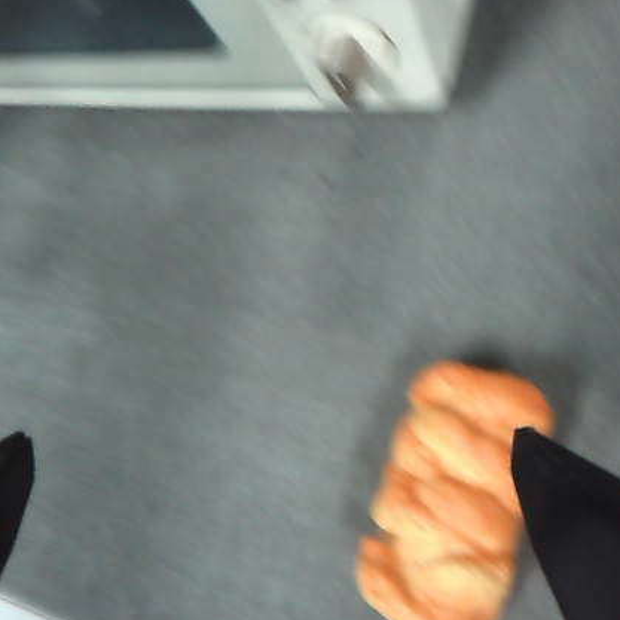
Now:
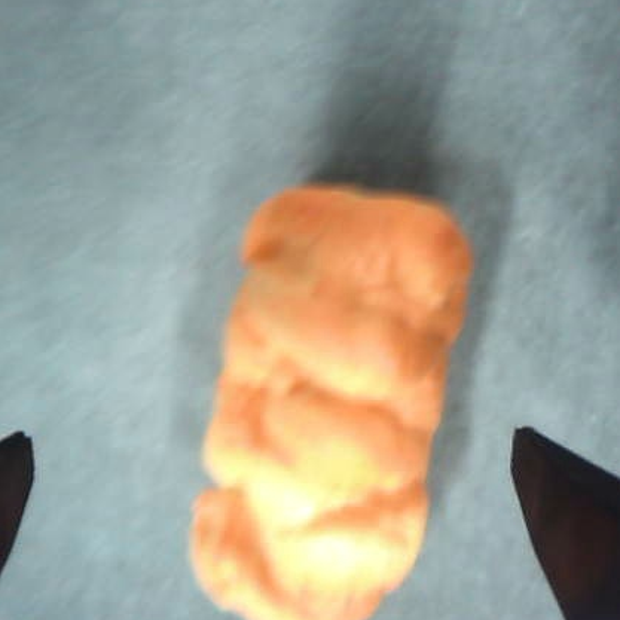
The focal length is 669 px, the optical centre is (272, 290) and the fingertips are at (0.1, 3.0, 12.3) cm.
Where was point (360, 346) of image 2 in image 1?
[481, 453]
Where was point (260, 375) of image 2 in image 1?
[418, 464]
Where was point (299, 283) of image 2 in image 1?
[445, 412]
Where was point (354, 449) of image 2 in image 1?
[473, 513]
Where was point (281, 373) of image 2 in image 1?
[431, 464]
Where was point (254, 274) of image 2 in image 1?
[418, 405]
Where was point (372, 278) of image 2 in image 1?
[490, 415]
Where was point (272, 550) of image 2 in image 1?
[411, 576]
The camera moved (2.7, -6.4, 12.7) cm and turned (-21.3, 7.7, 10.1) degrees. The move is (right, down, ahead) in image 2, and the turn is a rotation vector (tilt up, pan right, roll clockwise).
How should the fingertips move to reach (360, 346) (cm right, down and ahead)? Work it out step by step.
Same point in image 1: (481, 453)
Lens distortion: small
Corrected for the turn = (481, 453) rotated by (21.3, -7.7, -10.1) degrees = (386, 171)
Parallax in y = 171 − 346 = -175 px
Pixels from centre = 171 − 290 = -119 px
Depth = (focal length × move down − pixels from centre × move ahead) ÷ parallax = (669 × (-6.4) − (-119) × 12.7) ÷ (-175) = (-4281.6 − (-1511.3)) ÷ (-175) = -2770.3 ÷ (-175) = 15.8 cm
Right of the camera = (x − centre x) × depth ÷ focal length = (360 − 272) × 15.8 ÷ 669 = 2.1 cm
Down from the camera = (y − centre y) × depth ÷ focal length = (346 − 290) × 15.8 ÷ 669 = 1.3 cm
Offset = (right, down, depth) − fingertips = (2.1, 1.3, 15.8) − (0.1, 3.0, 12.3) = (2.0, -1.7, 3.5) cm
Between the fingers? no
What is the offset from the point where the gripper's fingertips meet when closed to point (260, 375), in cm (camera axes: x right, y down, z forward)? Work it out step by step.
Same point in image 1: (418, 464)
Lens distortion: small
Corrected for the turn = (418, 464) rotated by (21.3, -7.7, -10.1) degrees = (329, 192)
Parallax in y = 192 − 375 = -183 px
Pixels from centre = 192 − 290 = -98 px
Depth = (focal length × move down − pixels from centre × move ahead) ÷ parallax = (669 × (-6.4) − (-98) × 12.7) ÷ (-183) = (-4281.6 − (-1244.6)) ÷ (-183) = -3037 ÷ (-183) = 16.6 cm
Right of the camera = (x − centre x) × depth ÷ focal length = (260 − 272) × 16.6 ÷ 669 = -0.3 cm
Down from the camera = (y − centre y) × depth ÷ focal length = (375 − 290) × 16.6 ÷ 669 = 2.1 cm
Offset = (right, down, depth) − fingertips = (-0.3, 2.1, 16.6) − (0.1, 3.0, 12.3) = (-0.4, -0.9, 4.3) cm
Between the fingers? no
